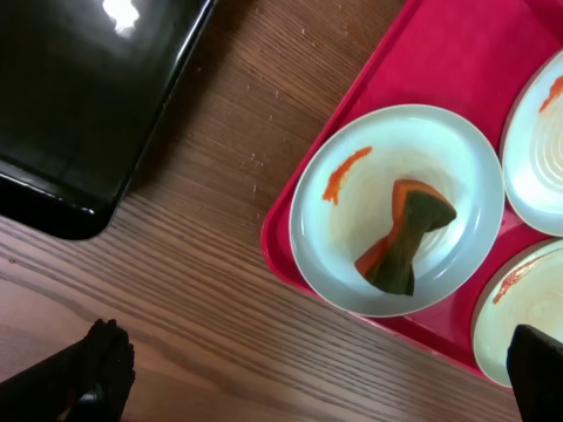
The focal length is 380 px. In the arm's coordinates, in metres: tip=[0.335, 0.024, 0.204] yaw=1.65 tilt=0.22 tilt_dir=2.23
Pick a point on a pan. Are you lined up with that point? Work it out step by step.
Pan: pixel (62, 94)
Where the gripper would land: (267, 165)
Offset right in the picture ≈ -0.133 m
Offset up in the picture ≈ 0.053 m
Picture right, in the arm's axes = (cos(yaw), sin(yaw)) = (cos(1.65), sin(1.65)) = (-0.079, 0.997)
Picture up, in the arm's axes = (-sin(yaw), cos(yaw)) = (-0.997, -0.079)
Move = offset right × picture right + offset up × picture up = -0.133 × (-0.079, 0.997) + 0.053 × (-0.997, -0.079) = (-0.042, -0.137) m
Goal = tip + move = (0.335, 0.024) + (-0.042, -0.137) = (0.293, -0.113) m
Distance to move = √((-0.042)² + (-0.137)²) = 0.143 m
Lined up (within 0.02 m)? 0.143 ≥ 0.02, so no
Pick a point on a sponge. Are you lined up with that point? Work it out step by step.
Sponge: pixel (404, 229)
Where the gripper would land: (267, 165)
Offset right in the picture ≈ 0.108 m
Offset up in the picture ≈ -0.053 m
Picture right, in the arm's axes = (cos(yaw), sin(yaw)) = (cos(1.65), sin(1.65)) = (-0.079, 0.997)
Picture up, in the arm's axes = (-sin(yaw), cos(yaw)) = (-0.997, -0.079)
Move = offset right × picture right + offset up × picture up = 0.108 × (-0.079, 0.997) + (-0.053) × (-0.997, -0.079) = (0.044, 0.112) m
Goal = tip + move = (0.335, 0.024) + (0.044, 0.112) = (0.379, 0.136) m
Distance to move = √(0.044² + 0.112²) = 0.120 m
Lined up (within 0.02 m)? 0.120 ≥ 0.02, so no
